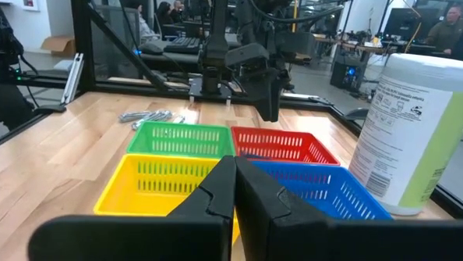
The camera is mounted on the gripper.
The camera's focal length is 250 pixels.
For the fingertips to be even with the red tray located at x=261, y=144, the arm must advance 12.6in.
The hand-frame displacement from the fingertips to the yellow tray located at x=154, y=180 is 3.6in to the left, 5.4in down and 7.7in forward.
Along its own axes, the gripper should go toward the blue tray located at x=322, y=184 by 5.6in to the right and 6.0in down.
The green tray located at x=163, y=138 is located 13.8in from the end effector's fingertips.
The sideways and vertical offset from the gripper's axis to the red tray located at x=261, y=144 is 2.9in to the right and 5.6in down.
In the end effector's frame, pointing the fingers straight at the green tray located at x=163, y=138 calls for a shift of 4.0in to the left and 5.0in down.
